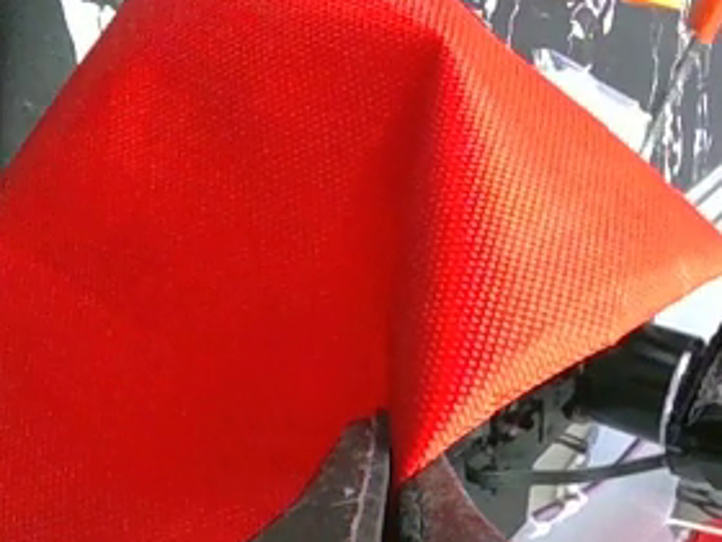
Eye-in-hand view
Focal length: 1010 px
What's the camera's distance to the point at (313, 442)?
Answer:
The point at (313, 442) sits about 5.9 inches away.
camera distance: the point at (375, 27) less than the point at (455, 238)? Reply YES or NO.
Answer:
NO
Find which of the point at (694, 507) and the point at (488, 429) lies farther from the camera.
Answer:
It would be the point at (694, 507).
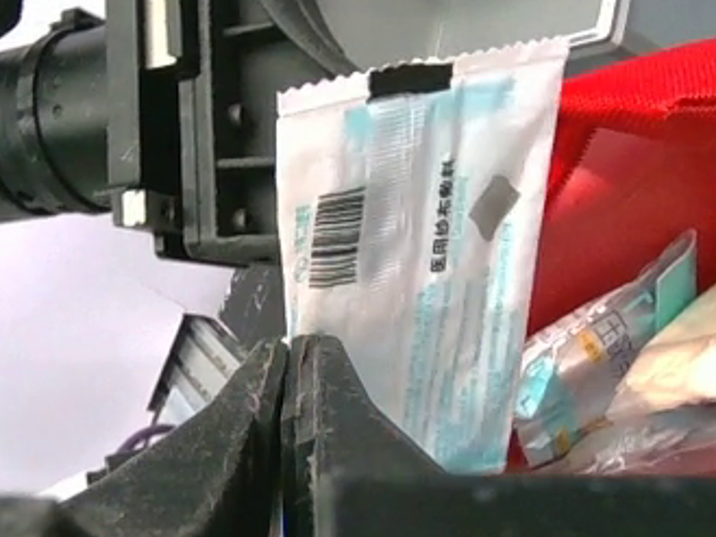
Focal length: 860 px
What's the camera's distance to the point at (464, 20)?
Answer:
The point at (464, 20) sits about 21.6 inches away.
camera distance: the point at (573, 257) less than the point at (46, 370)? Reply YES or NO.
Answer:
YES
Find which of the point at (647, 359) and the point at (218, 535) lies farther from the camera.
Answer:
It would be the point at (647, 359).
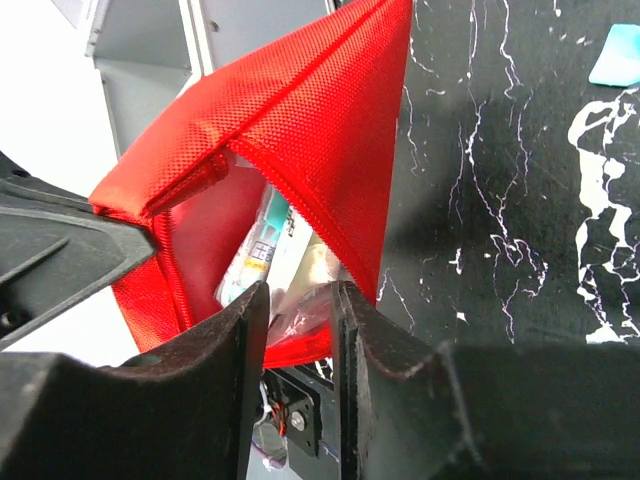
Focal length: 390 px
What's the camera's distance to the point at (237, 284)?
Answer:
The point at (237, 284) sits about 7.4 inches away.
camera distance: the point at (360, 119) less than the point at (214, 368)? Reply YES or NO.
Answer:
NO
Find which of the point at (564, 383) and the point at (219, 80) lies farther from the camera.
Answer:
It would be the point at (219, 80).
